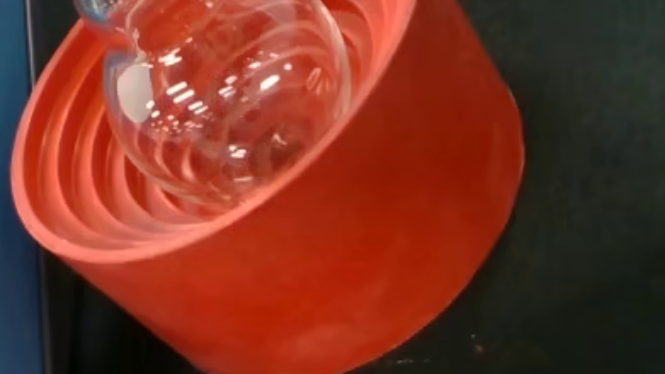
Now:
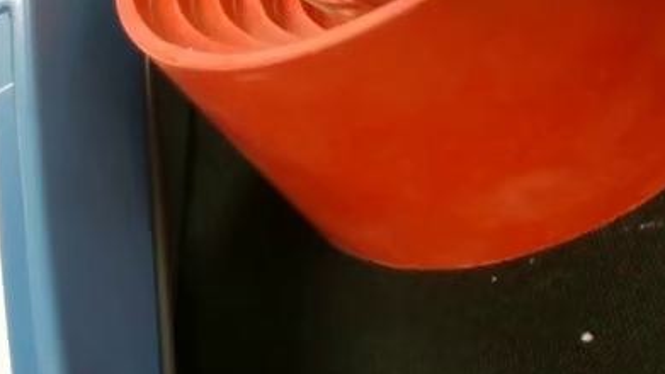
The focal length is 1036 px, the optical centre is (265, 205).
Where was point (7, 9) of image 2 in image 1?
out of view
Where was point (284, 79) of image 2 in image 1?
[130, 270]
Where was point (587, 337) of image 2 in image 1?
out of view
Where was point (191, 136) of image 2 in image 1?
hidden
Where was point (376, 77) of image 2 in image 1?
[195, 272]
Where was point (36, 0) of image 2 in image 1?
out of view
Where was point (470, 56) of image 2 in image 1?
[259, 259]
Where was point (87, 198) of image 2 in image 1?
out of view
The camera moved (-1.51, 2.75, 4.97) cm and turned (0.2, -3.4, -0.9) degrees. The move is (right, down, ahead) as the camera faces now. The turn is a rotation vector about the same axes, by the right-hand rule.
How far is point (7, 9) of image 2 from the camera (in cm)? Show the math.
Match in image 1: out of view, so can't triangulate
Depth ≈ 16.1 cm
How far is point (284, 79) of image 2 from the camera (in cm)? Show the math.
Match in image 1: (130, 270)
Lens distortion: small
Corrected for the turn = (130, 270) rotated by (-0.2, 3.4, 0.9) degrees = (191, 272)
Shift in y = 272 - 79 = 193 px
Pixels from centre = 272 - 205 = 67 px
Depth = (focal length × move down - pixels from centre × move ahead) / shift = (1036 × 2.75 - 67 × 4.97) / 193 = (2849 - 332.99) / 193 = 2516.01 / 193 = 13.0 cm
